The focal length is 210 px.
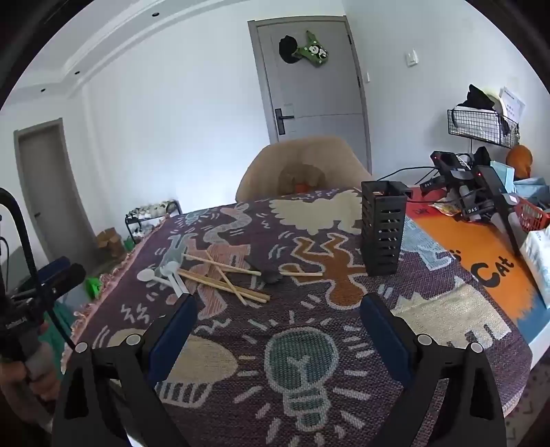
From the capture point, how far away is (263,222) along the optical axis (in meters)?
0.490

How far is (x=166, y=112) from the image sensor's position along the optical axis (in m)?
1.457

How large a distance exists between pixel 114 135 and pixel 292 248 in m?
2.295

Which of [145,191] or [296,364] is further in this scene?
[145,191]

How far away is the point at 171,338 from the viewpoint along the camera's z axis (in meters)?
0.076

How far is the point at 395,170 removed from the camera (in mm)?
1224

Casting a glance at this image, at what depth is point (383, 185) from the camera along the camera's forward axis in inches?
10.78

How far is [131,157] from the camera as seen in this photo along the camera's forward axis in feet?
5.376

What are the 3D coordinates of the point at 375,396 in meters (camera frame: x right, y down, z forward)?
(0.087, 0.143, 0.135)

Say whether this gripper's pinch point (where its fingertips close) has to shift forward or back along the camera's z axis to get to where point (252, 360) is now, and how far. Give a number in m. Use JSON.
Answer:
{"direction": "forward", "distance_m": 0.066}

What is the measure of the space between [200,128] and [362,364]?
1886mm

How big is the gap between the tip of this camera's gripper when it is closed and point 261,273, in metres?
0.195

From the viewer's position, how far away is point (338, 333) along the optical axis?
207mm

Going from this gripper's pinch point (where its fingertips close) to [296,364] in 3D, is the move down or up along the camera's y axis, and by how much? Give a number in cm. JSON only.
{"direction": "down", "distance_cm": 9.1}

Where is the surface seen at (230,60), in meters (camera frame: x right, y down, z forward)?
(-0.395, -1.437, 1.252)

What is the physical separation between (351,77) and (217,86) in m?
1.107

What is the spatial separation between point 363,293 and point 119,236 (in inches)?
108.12

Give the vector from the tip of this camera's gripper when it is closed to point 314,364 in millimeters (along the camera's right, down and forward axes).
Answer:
(35, 90, 51)

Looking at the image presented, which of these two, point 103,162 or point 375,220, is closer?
point 375,220

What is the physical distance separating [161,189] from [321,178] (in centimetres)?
170.4

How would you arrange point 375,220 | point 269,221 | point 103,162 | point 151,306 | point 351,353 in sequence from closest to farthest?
1. point 351,353
2. point 375,220
3. point 151,306
4. point 269,221
5. point 103,162

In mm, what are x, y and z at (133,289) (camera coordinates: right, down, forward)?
(-282, 102, 333)

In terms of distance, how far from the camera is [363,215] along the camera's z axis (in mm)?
291

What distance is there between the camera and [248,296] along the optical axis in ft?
0.918

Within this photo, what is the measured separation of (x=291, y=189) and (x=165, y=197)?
1579 millimetres

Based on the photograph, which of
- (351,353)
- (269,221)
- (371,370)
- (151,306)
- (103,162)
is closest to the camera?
(371,370)
